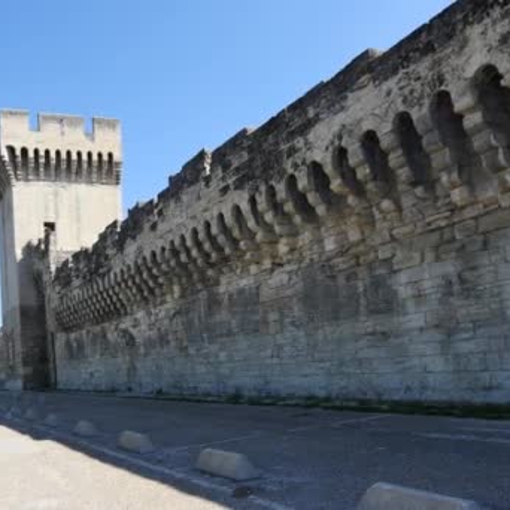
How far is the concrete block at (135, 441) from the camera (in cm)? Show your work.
Endpoints: (118, 437), (152, 446)
Real span ≈ 40.1 cm
Apparent span = √((152 - 118)² + (446 - 437)²) = 35 px
Focal length ≈ 660 px
Depth = focal length × real span / apparent span = 660 × 40.1 / 35 = 756.2 cm
